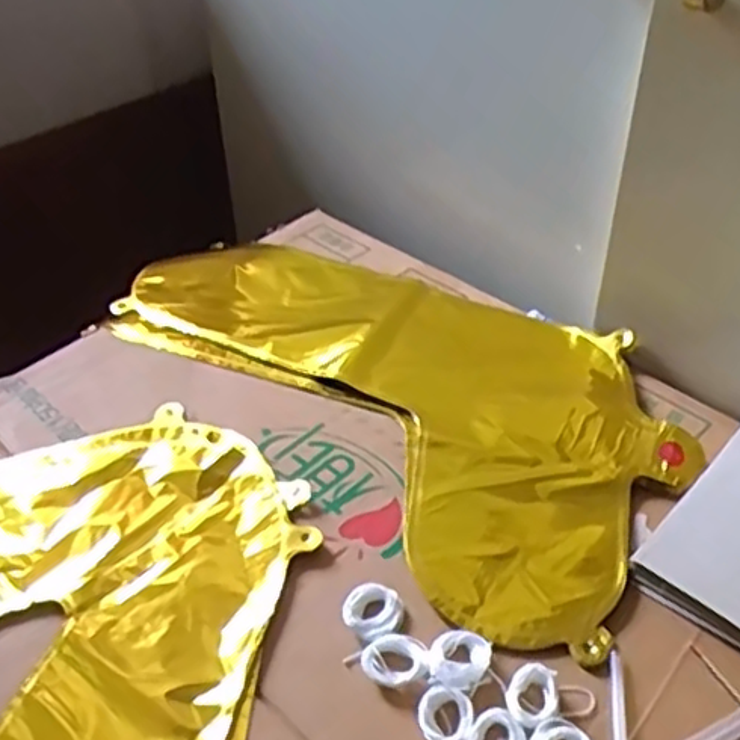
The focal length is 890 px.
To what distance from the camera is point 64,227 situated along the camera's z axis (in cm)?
106.8

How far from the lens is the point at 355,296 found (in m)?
0.65

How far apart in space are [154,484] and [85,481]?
0.04 meters

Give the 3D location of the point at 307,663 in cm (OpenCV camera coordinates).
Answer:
(-3.0, 13.9, 41.5)

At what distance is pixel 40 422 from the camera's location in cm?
54.6

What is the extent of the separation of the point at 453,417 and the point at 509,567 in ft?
0.37

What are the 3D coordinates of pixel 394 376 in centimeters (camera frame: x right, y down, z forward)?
(1.6, 0.4, 56.8)

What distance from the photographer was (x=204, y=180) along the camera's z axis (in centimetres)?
117.4

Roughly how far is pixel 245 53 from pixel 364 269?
45.7cm

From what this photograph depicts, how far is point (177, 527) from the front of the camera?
47.8 cm

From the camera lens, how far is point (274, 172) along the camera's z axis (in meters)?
1.12

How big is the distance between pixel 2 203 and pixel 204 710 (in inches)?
28.85

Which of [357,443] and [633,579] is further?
[357,443]

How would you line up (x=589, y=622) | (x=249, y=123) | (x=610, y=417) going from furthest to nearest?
(x=249, y=123)
(x=610, y=417)
(x=589, y=622)

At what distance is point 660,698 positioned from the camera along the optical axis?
40.3cm

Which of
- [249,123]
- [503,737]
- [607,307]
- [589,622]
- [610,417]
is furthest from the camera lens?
[249,123]

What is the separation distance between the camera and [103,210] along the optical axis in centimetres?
109.2

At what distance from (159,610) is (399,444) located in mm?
173

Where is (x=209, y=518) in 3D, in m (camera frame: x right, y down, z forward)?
(-0.088, 0.081, 0.482)

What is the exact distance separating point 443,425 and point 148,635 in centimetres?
20.9

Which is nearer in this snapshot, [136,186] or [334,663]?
[334,663]

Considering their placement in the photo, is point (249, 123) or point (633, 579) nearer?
point (633, 579)

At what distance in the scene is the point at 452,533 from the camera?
18.54 inches
